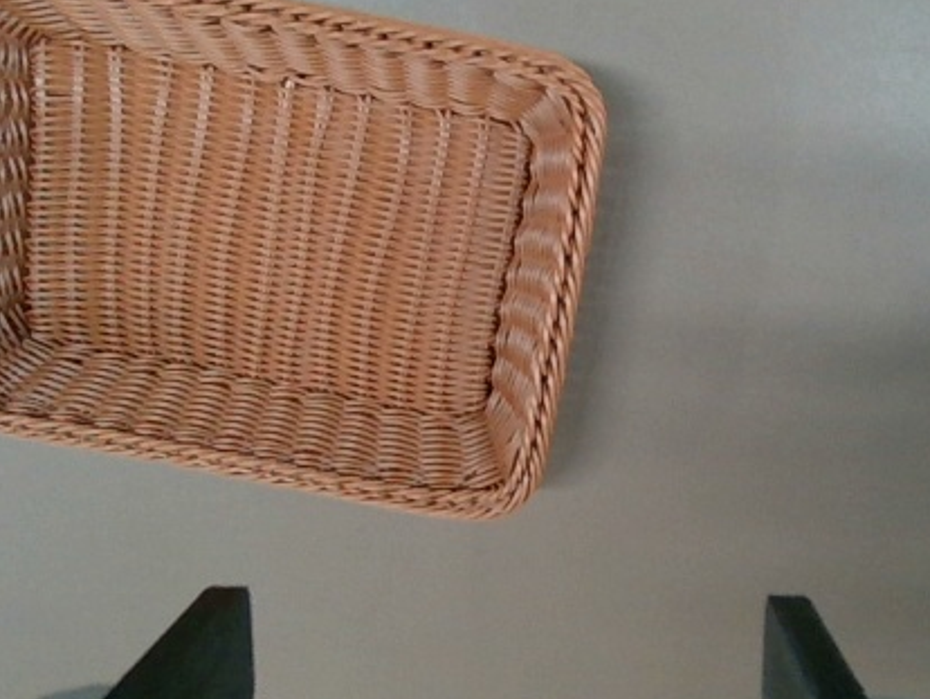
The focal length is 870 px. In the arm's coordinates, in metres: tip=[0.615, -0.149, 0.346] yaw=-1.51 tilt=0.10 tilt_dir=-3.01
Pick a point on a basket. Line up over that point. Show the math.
Basket: at (558, 306)
Spot straight below the gripper: (539, 326)
Error right in the image ~ 0.010 m
Error up in the image ~ 0.011 m
Image right, in the arm's axes = (cos(yaw), sin(yaw)) = (cos(-1.51), sin(-1.51)) = (0.061, -0.998)
Image up, in the arm's axes = (-sin(yaw), cos(yaw)) = (0.998, 0.061)
Move = error right * image right + error up * image up = 0.010 * (0.061, -0.998) + 0.011 * (0.998, 0.061) = (0.012, -0.009) m
New position = tip + move = (0.615, -0.149) + (0.012, -0.009) = (0.627, -0.158) m
Length of the move = sqrt(0.012**2 + (-0.009)**2) = 0.015 m
Already lined up (within 0.02 m)? 0.015 < 0.02, so yes
